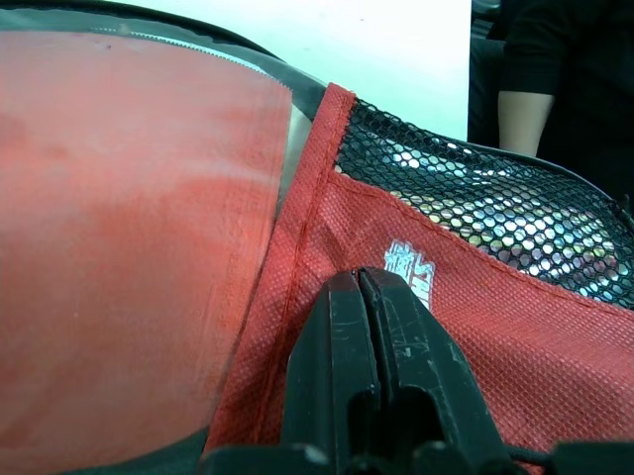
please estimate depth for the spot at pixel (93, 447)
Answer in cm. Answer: The camera is 7.2cm from the spot at pixel (93, 447).
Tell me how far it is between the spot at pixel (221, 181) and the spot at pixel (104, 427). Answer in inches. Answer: approx 2.6in
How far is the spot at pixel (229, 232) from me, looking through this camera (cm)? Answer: Roughly 10.2cm from the viewpoint.
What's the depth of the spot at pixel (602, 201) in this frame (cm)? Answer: Roughly 14.7cm from the viewpoint.
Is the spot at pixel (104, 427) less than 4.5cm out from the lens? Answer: No
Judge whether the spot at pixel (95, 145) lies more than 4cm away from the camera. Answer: Yes
